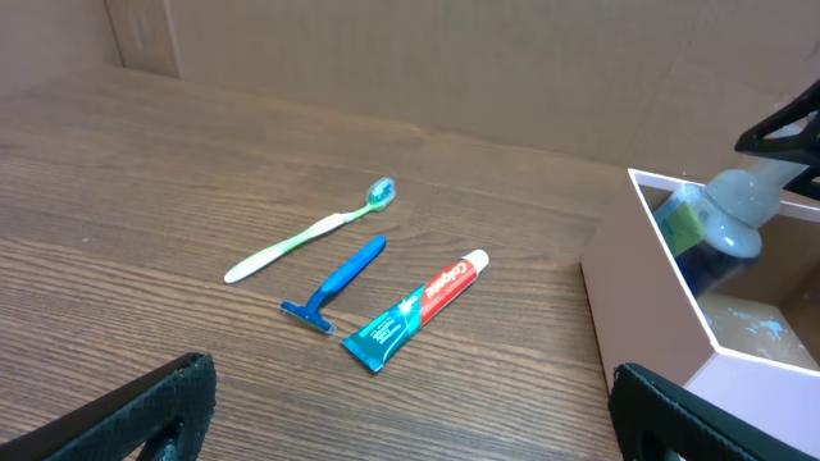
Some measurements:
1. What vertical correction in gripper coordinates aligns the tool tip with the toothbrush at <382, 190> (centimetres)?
down: 7.4
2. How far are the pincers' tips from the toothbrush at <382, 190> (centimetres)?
33.2
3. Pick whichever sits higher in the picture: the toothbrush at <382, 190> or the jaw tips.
the toothbrush at <382, 190>
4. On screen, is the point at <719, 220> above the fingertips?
yes
